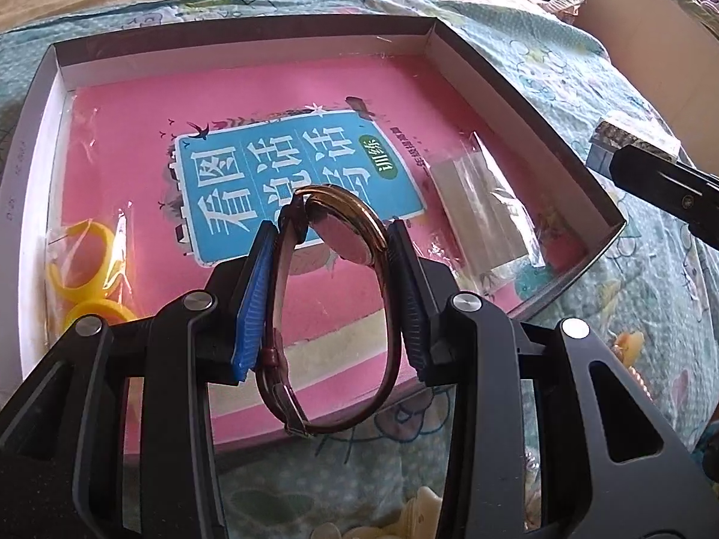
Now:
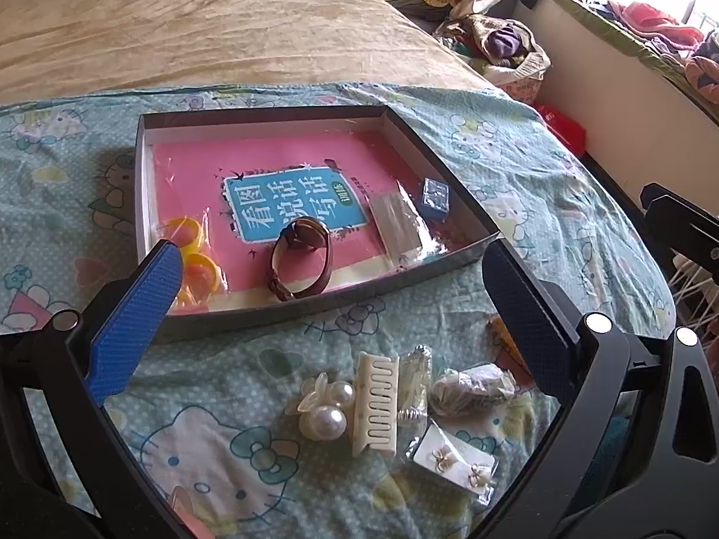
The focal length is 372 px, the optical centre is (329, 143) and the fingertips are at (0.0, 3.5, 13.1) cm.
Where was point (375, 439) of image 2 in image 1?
out of view
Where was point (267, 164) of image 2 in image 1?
[251, 109]
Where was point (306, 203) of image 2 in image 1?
[317, 177]
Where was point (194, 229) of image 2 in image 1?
[103, 244]
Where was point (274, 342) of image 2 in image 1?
[258, 480]
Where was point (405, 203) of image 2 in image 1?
[490, 172]
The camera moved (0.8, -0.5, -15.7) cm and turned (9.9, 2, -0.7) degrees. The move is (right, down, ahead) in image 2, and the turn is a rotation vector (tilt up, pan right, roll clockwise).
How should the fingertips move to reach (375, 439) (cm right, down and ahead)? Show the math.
In image 1: out of view, so can't triangulate
Depth ≈ 16.6 cm
Right of the camera ≈ 2.7 cm
Down from the camera ≈ 17.5 cm
From the fingertips = (right, down, depth) - fingertips = (2.7, 17.5, 16.6) - (0.0, 3.5, 13.1) = (2.7, 14.0, 3.5) cm
Is that point where the fingertips would close? no
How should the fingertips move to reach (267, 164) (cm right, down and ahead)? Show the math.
In image 1: (251, 109)
Lens distortion: small
Corrected for the turn = (251, 109) rotated by (-9.9, -2, 0.7) degrees = (237, 172)
Shift in x = 237 - 267 = -30 px
Pixels from centre = 237 - 329 = -92 px
Depth = (focal length * move right - pixels from centre * move ahead) / shift = (372 * 0.8 - (-92) * (-15.7)) / (-30) = (297.6 - 1444.4) / (-30) = -1146.8 / (-30) = 38.2 cm
Right of the camera ≈ -6.5 cm
Down from the camera ≈ 2.2 cm
From the fingertips = (right, down, depth) - fingertips = (-6.5, 2.2, 38.2) - (0.0, 3.5, 13.1) = (-6.5, -1.3, 25.1) cm
Is that point where the fingertips would close? no
